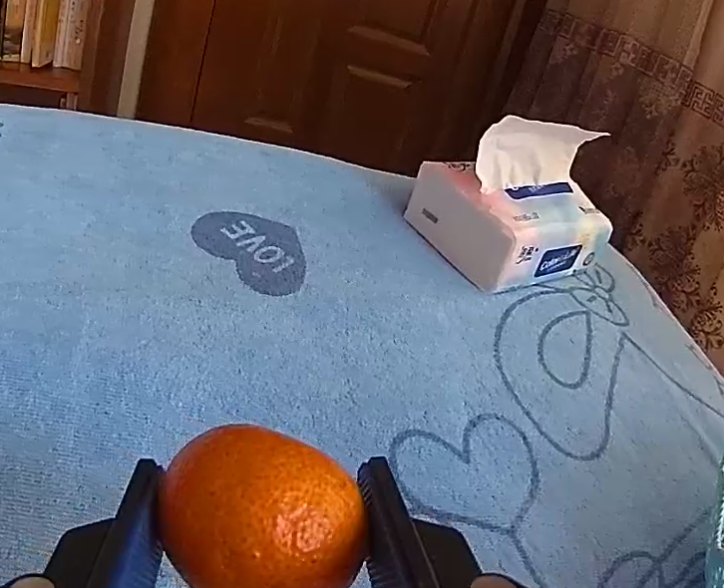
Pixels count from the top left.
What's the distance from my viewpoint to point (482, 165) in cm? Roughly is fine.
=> 37 cm from the camera.
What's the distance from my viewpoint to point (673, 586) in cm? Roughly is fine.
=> 23 cm from the camera.
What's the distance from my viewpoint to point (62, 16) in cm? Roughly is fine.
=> 97 cm from the camera.
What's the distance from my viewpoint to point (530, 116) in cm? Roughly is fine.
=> 111 cm from the camera.
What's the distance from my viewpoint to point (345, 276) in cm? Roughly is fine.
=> 34 cm from the camera.
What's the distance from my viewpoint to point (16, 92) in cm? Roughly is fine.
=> 104 cm from the camera.
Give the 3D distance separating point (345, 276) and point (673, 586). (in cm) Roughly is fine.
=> roughly 23 cm
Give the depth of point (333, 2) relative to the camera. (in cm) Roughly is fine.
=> 120 cm.
